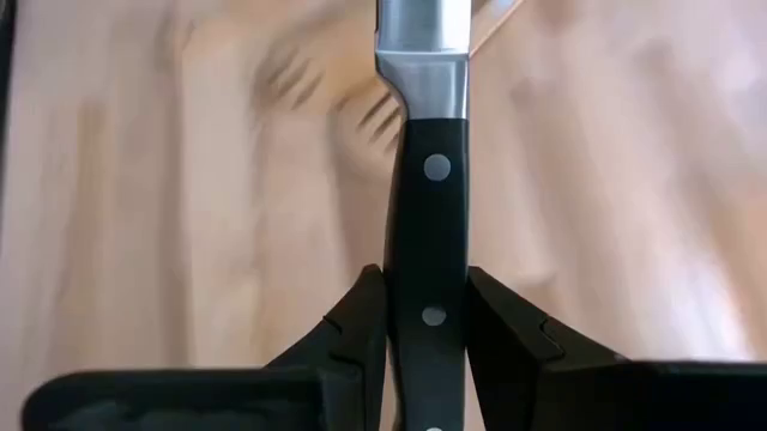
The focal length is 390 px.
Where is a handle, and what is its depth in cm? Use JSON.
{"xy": [427, 237], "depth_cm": 9.0}
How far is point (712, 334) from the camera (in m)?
0.268
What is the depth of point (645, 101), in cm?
31.6
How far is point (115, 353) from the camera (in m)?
0.205
